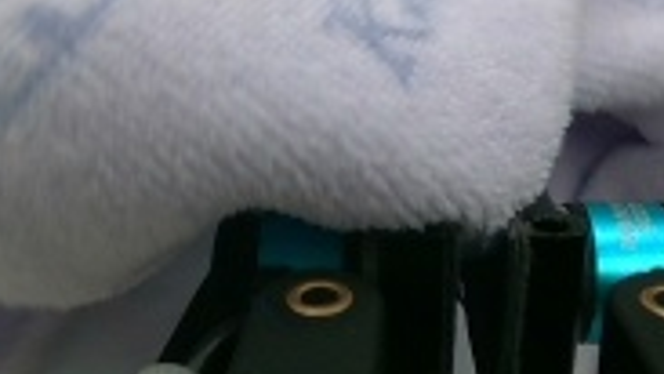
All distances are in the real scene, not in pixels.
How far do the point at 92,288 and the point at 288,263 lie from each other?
22 mm

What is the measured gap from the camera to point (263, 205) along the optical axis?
0.079 m

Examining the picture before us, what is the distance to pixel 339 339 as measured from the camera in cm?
6.7

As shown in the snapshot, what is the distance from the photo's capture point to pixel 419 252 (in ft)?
0.258

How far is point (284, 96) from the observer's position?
75 millimetres

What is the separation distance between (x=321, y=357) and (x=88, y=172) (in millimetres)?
30

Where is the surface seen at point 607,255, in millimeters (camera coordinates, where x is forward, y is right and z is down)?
(80, 28, 7)

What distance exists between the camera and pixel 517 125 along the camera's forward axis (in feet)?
0.263

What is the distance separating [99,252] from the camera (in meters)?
0.082

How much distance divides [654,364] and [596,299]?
0.016m

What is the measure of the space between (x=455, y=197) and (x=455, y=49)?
1.6cm

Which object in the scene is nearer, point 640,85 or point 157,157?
point 157,157

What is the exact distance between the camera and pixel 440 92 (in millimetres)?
79

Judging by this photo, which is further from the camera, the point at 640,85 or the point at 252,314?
the point at 640,85

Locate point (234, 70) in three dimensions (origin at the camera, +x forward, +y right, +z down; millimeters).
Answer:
(76, -9, -11)

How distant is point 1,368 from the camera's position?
110 millimetres
